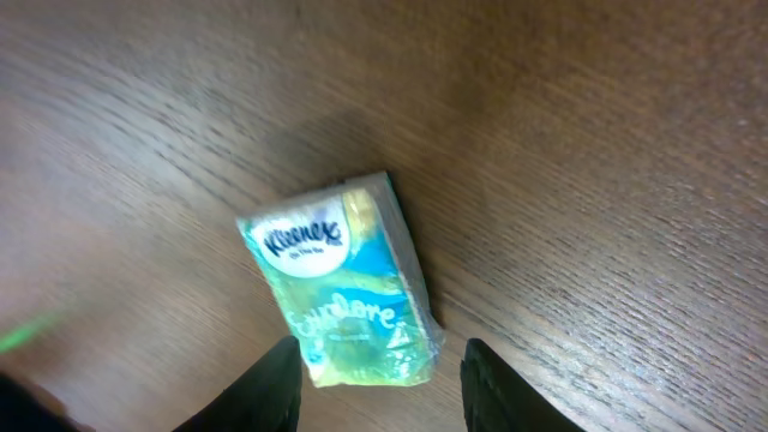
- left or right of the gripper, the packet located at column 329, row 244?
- It's left for the packet located at column 329, row 244.
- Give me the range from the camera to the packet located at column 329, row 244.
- Estimated at 12.4 centimeters.
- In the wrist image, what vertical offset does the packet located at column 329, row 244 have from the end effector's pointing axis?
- Target offset 1.1 centimeters up.
